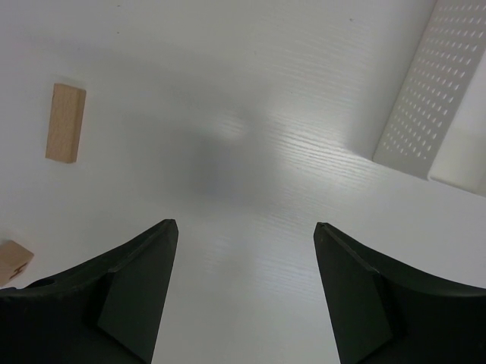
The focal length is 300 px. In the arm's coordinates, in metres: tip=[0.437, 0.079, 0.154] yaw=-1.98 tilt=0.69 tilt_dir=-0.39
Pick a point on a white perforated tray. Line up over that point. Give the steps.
White perforated tray: at (433, 139)
Spot straight below the gripper: (246, 180)
Error right in the picture: about 0.137 m
Error up in the picture: about 0.043 m
Picture right, in the arm's axes = (cos(yaw), sin(yaw)) = (cos(-1.98), sin(-1.98)) = (-0.398, -0.917)
Picture up, in the arm's axes = (-sin(yaw), cos(yaw)) = (0.917, -0.398)
Move = error right * picture right + error up * picture up = 0.137 * (-0.398, -0.917) + 0.043 * (0.917, -0.398) = (-0.015, -0.143) m
New position = tip + move = (0.437, 0.079) + (-0.015, -0.143) = (0.422, -0.064) m
Length of the move = sqrt((-0.015)^2 + (-0.143)^2) = 0.144 m
Lined up before the move (within 0.02 m)? 0.144 >= 0.02, so no
